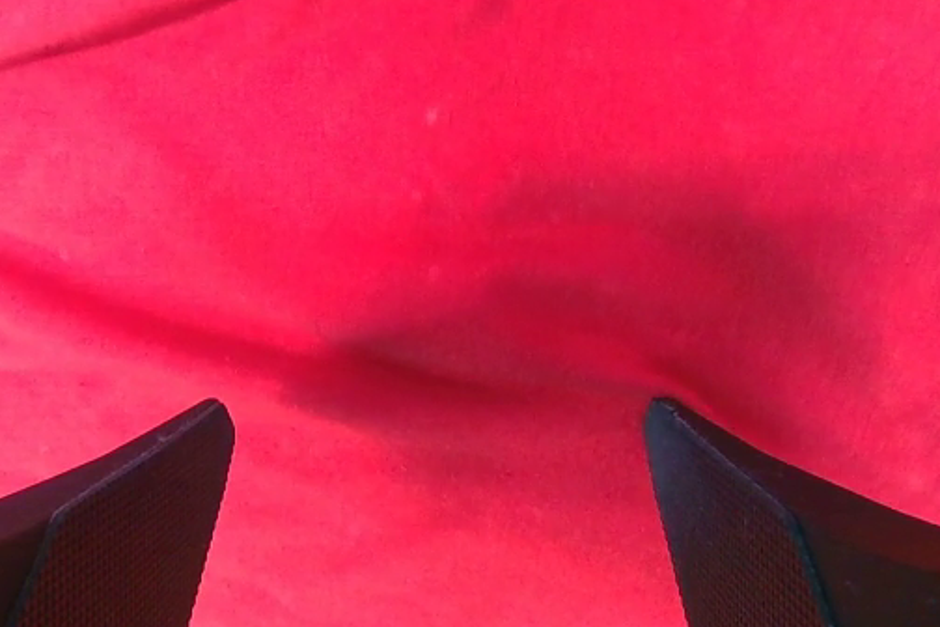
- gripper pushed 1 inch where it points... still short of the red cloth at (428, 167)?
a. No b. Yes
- b
